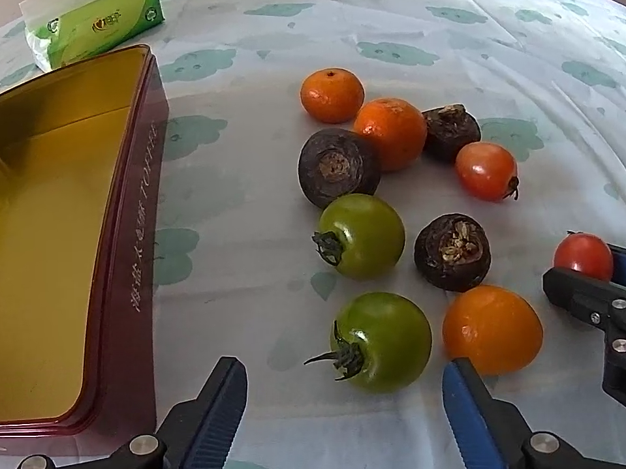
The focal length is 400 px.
1. Considering only the green tissue pack and the green tomato located at (358, 237), is the green tomato located at (358, 237) in the background or the foreground?
(A) the foreground (B) the background
A
2. Seen from the reverse side of a transparent slide of this photo, which side of the green tomato located at (358, 237) is the green tissue pack on: right or left?
(A) right (B) left
A
3. If you ran a tape measure from the lens to each object, which of the green tissue pack or the green tomato located at (358, 237) would give the smaller reading?
(A) the green tomato (B) the green tissue pack
A
4. Taking x as the pixel column, increasing rightward, which object would argmin over x return: the green tomato located at (358, 237) or the green tissue pack?
(A) the green tomato (B) the green tissue pack
B
